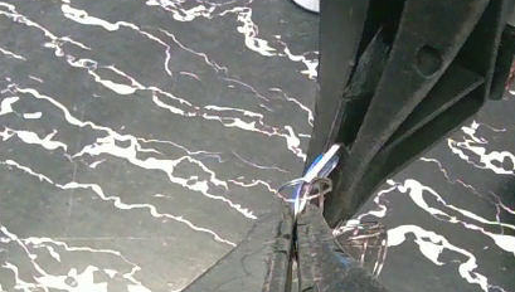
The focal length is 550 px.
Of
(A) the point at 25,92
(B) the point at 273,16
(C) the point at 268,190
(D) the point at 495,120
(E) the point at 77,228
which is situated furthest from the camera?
(B) the point at 273,16

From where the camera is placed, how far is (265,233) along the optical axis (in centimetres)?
11.5

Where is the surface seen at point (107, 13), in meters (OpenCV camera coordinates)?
(-0.126, -0.113, 0.476)

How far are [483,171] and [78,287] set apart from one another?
30.5cm

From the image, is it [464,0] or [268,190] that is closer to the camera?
[464,0]

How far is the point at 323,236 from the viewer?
0.113m

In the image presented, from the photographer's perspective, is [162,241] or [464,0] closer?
[464,0]

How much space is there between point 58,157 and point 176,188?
0.083 m

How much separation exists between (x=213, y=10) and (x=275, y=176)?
18.4 centimetres

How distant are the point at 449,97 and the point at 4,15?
0.404 m

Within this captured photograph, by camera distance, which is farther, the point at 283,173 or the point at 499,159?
the point at 499,159

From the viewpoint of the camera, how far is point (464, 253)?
373mm

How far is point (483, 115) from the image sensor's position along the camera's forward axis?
460mm

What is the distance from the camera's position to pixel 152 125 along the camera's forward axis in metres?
0.408

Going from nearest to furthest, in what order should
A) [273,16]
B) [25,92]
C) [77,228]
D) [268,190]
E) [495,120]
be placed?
[77,228]
[268,190]
[25,92]
[495,120]
[273,16]

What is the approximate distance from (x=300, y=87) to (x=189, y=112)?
0.313 feet

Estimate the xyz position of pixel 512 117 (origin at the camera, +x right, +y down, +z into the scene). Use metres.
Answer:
(0.225, -0.025, 0.463)

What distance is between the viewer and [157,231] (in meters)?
0.355

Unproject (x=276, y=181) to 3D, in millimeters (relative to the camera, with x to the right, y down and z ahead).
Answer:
(15, 26, 390)

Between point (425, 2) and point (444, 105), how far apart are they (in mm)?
43

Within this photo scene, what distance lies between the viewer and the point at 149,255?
345 mm

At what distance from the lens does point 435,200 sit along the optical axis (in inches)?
15.68

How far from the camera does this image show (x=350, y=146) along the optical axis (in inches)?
7.14
